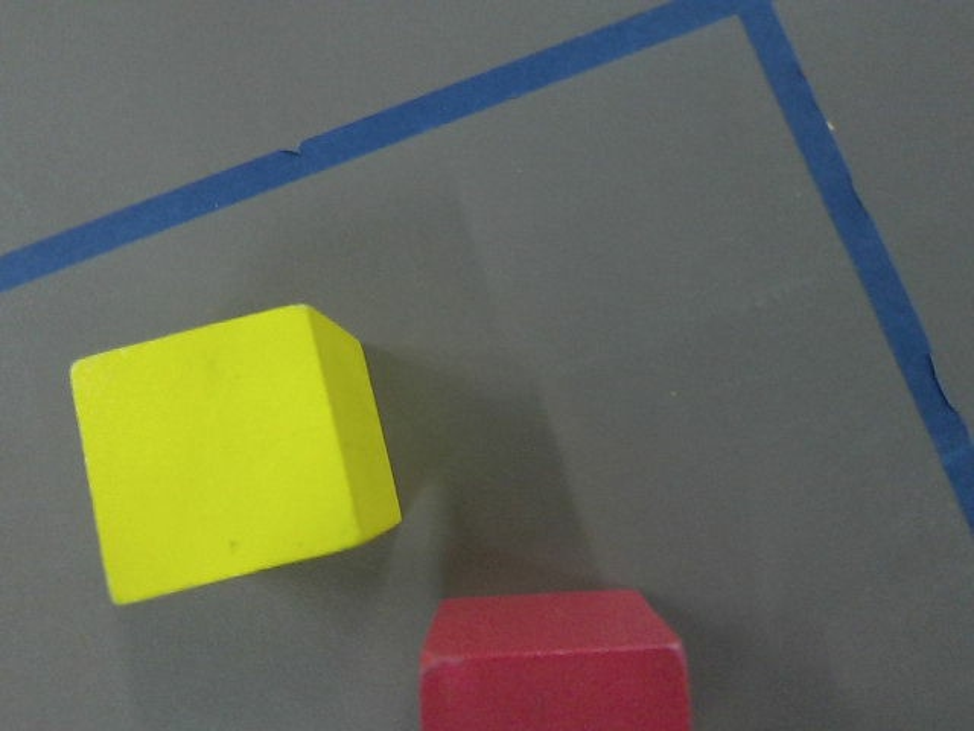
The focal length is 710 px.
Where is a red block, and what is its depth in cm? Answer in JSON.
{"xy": [576, 661], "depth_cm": 13.3}
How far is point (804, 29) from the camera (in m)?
0.196
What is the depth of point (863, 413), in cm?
18.6
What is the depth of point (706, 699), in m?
0.181
